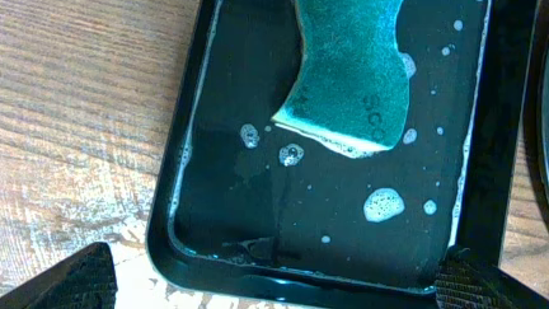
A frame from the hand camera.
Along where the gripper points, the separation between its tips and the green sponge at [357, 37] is 152 mm.
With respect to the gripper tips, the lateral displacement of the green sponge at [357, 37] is 44 mm right.
